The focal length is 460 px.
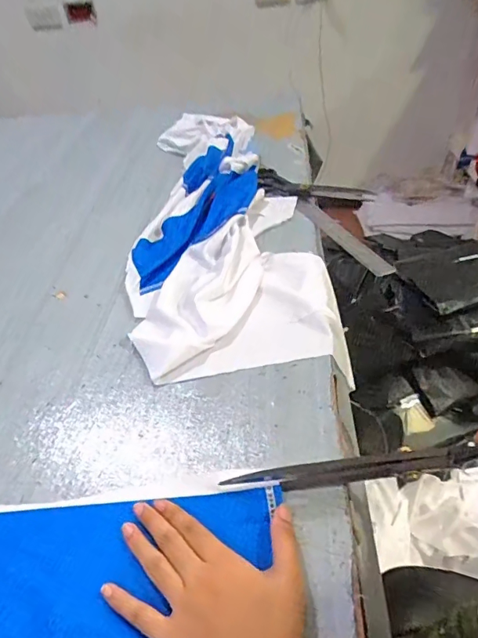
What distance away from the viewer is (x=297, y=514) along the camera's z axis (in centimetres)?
35.8

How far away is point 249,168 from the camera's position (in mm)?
822

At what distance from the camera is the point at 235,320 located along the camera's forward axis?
54.0 centimetres

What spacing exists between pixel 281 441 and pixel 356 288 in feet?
2.239

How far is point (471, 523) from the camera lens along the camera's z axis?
0.890 metres

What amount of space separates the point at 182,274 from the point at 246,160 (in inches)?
12.27

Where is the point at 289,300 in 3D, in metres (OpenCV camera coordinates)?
(0.059, -0.022, 0.542)

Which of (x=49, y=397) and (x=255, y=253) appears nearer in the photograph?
(x=49, y=397)

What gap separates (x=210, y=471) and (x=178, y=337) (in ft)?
0.560

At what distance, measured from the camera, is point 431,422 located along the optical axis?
38.20 inches

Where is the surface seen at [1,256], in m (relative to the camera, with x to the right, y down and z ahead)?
(-0.377, -0.099, 0.731)

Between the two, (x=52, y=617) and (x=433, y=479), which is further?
(x=433, y=479)

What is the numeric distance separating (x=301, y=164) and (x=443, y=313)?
0.407 m

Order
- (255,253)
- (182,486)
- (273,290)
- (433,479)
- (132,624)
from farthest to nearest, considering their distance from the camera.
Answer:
1. (433,479)
2. (255,253)
3. (273,290)
4. (182,486)
5. (132,624)

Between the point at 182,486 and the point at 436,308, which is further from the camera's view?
the point at 436,308

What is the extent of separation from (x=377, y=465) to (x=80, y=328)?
1.235ft

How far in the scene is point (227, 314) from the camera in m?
0.547

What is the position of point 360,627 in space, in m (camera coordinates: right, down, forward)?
(0.078, 0.198, 0.296)

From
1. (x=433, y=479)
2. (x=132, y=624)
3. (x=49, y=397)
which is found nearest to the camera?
(x=132, y=624)

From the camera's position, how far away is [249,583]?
30.3 centimetres

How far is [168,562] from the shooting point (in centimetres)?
32.9

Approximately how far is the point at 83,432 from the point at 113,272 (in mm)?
267

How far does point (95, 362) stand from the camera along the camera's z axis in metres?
0.515
